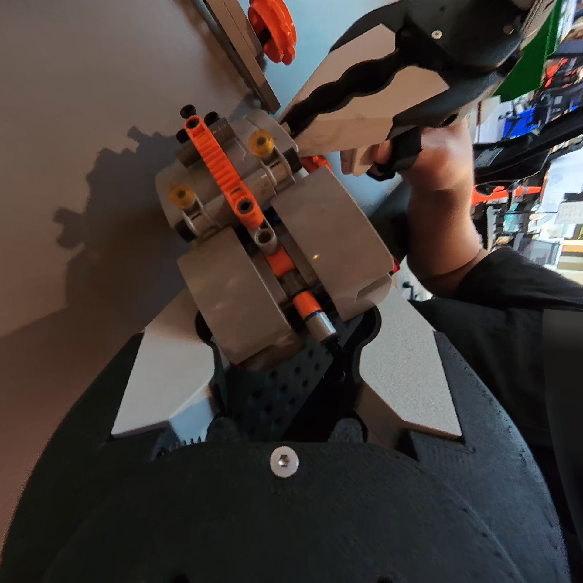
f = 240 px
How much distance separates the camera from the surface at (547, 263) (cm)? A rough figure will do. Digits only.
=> 432
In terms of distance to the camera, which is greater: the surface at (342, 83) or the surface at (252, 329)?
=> surface at (342, 83)
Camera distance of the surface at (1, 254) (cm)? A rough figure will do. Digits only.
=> 11
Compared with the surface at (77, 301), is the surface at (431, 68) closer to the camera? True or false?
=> false
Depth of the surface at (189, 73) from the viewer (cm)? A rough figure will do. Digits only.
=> 15
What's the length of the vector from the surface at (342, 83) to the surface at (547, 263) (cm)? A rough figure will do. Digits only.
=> 613
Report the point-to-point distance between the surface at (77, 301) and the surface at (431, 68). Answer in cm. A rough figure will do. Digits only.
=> 25
